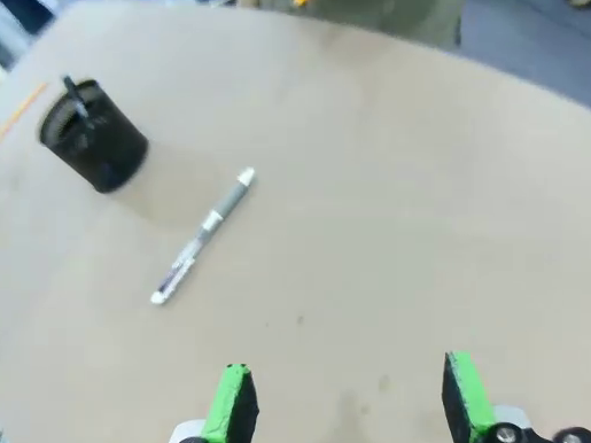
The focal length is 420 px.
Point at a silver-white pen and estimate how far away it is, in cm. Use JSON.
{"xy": [185, 261], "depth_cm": 33.7}
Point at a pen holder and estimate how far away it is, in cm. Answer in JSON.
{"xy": [101, 146], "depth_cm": 33.6}
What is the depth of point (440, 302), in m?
0.29
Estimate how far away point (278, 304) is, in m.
0.31
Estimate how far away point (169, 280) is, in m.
0.33
